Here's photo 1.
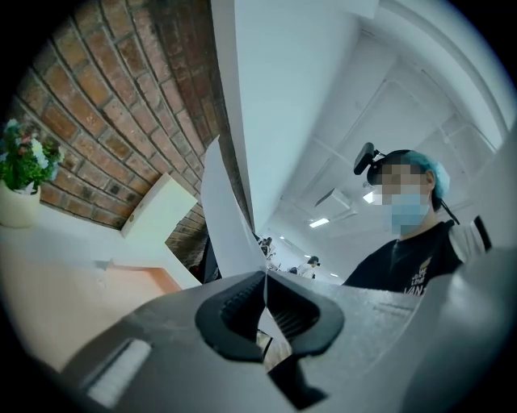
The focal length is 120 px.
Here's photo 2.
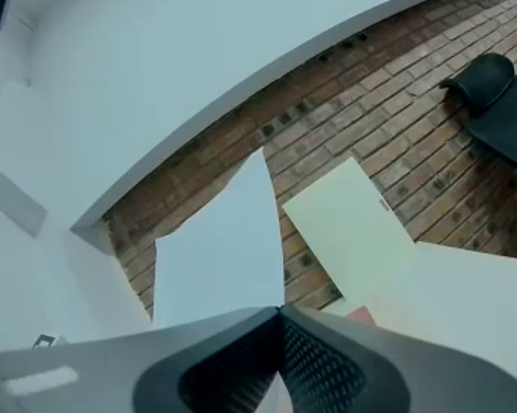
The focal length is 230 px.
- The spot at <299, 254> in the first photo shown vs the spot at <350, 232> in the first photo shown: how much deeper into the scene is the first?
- 2.18m
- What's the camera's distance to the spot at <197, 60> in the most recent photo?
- 0.62m
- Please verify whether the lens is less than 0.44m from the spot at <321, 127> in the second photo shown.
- no
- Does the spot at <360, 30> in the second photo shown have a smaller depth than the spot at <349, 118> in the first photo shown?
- yes
